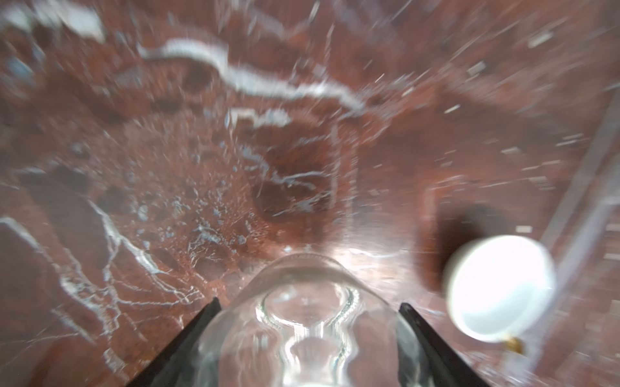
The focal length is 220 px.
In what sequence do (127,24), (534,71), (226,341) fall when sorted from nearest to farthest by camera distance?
(226,341), (127,24), (534,71)

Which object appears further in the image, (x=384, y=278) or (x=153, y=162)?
(x=384, y=278)

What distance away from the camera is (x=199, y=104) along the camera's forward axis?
12.3cm

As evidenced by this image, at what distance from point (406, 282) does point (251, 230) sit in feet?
0.37

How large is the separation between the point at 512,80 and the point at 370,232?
4.93 inches

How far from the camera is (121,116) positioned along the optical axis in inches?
4.77

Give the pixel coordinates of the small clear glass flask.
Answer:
(308, 334)

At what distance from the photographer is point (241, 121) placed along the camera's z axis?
0.416ft

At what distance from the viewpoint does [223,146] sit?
128 millimetres

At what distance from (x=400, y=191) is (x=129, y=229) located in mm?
171

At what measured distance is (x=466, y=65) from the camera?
0.13 metres

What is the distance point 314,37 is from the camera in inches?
4.82

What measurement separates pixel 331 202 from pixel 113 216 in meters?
0.13

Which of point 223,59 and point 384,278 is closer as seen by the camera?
point 223,59

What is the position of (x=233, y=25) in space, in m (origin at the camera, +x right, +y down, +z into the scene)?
(-0.041, -0.085, 0.118)

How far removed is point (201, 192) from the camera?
13.2 cm

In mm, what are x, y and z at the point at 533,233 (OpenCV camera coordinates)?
(161, 27, 155)

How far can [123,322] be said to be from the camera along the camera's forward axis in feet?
0.47
